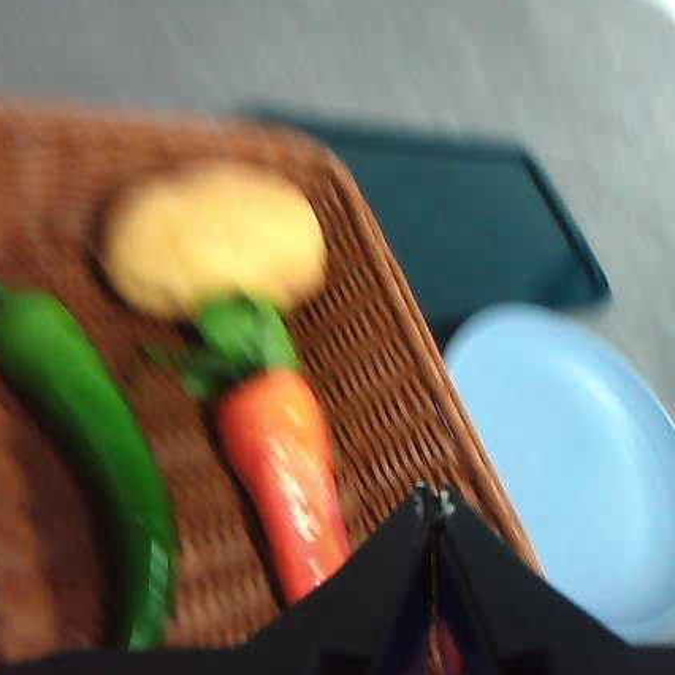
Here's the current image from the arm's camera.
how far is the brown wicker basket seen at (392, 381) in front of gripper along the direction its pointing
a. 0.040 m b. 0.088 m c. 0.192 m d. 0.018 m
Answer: c
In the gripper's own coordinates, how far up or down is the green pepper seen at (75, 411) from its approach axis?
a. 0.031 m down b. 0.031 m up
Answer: a
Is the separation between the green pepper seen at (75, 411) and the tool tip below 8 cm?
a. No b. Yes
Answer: a
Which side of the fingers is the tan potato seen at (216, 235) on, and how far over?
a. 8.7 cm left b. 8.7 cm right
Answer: a
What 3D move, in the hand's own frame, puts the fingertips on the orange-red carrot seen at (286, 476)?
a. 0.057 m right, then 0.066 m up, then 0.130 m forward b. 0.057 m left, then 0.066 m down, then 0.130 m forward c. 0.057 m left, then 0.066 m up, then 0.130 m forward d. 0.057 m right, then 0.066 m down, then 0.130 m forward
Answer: b
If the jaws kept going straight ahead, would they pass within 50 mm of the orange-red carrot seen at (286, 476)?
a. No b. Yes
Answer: a
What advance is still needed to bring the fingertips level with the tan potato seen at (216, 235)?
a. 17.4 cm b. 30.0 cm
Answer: a
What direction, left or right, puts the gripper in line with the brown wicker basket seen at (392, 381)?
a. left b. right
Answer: a
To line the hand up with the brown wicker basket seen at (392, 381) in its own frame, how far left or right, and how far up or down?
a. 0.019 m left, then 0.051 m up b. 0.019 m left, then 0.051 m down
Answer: b
